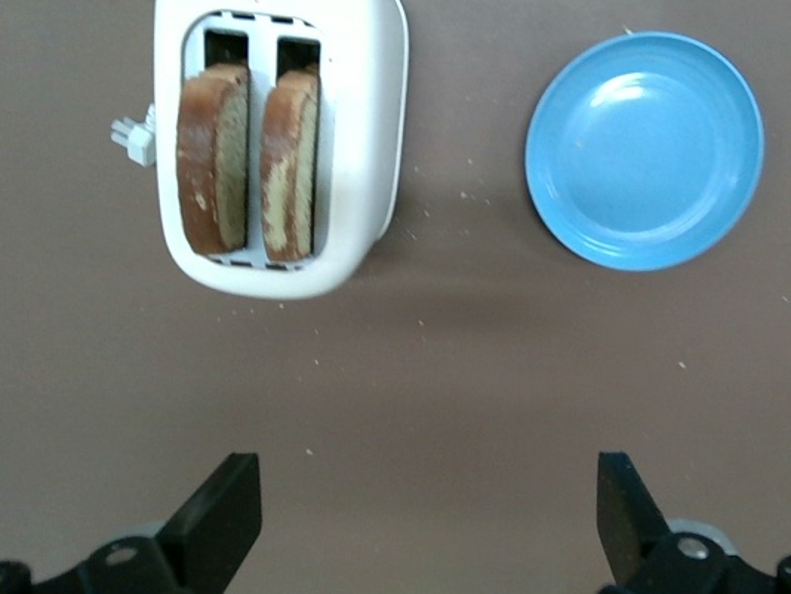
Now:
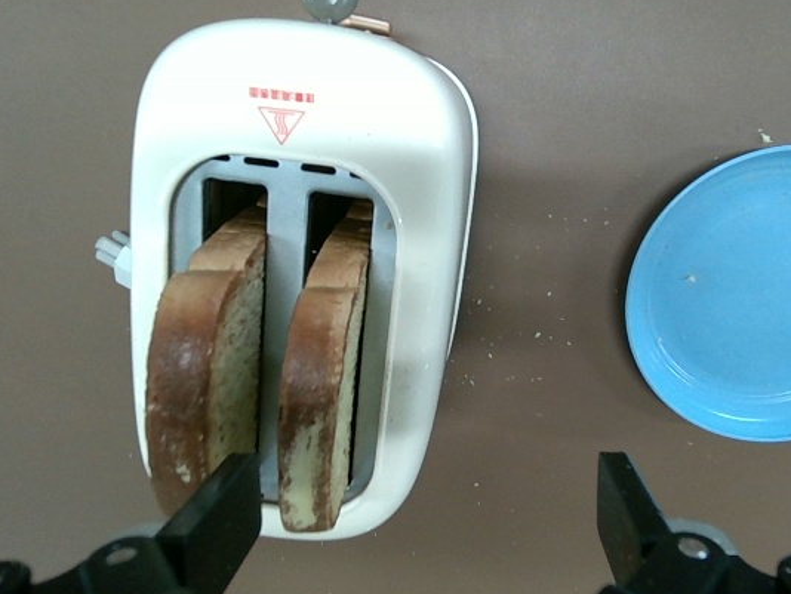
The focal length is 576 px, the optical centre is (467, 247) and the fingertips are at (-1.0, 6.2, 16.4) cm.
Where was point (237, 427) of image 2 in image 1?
[233, 194]
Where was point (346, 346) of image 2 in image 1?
[302, 120]
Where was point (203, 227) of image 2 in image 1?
[205, 65]
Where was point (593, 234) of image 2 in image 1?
[501, 113]
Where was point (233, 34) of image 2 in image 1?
out of view
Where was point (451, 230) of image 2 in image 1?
[375, 70]
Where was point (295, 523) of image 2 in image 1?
[273, 244]
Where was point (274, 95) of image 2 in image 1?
out of view
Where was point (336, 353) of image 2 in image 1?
[295, 118]
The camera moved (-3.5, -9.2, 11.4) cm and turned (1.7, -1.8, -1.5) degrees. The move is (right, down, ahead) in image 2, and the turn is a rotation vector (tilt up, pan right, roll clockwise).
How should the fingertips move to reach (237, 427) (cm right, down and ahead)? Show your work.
Match in image 1: (233, 194)
Lens distortion: small
With the camera's turn undone = (233, 194) rotated by (-1.7, 1.8, 1.5) degrees = (256, 206)
Disparity in y = 206 − 427 = -221 px
Pixels from centre = 206 − 247 = -41 px
Depth = (focal length × move down − pixels from centre × move ahead) / disparity = (576 × (-9.2) − (-41) × 11.4) / (-221) = (-5299.2 − (-467.4)) / (-221) = -4831.8 / (-221) = 21.9 cm
Right of the camera = (x − centre x) × depth / focal length = (237 − 467) × 21.9 / 576 = -8.7 cm
Down from the camera = (y − centre y) × depth / focal length = (427 − 247) × 21.9 / 576 = 6.8 cm
From the fingertips = (right, down, depth) − fingertips = (-8.7, 6.8, 21.9) − (-1.0, 6.2, 16.4) = (-7.7, 0.6, 5.5) cm
Between the fingers? no
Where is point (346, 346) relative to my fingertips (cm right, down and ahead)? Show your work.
Match in image 1: (302, 120)
Lens distortion: small
With the camera's turn undone = (302, 120) rotated by (-1.7, 1.8, 1.5) degrees = (325, 135)
Disparity in y = 135 − 346 = -211 px
Pixels from centre = 135 − 247 = -112 px
Depth = (focal length × move down − pixels from centre × move ahead) / disparity = (576 × (-9.2) − (-112) × 11.4) / (-211) = (-5299.2 − (-1276.8)) / (-211) = -4022.4 / (-211) = 19.1 cm
Right of the camera = (x − centre x) × depth / focal length = (346 − 467) × 19.1 / 576 = -4.0 cm
Down from the camera = (y − centre y) × depth / focal length = (346 − 247) × 19.1 / 576 = 3.3 cm
From the fingertips = (right, down, depth) − fingertips = (-4.0, 3.3, 19.1) − (-1.0, 6.2, 16.4) = (-3.0, -2.9, 2.7) cm
Between the fingers? no
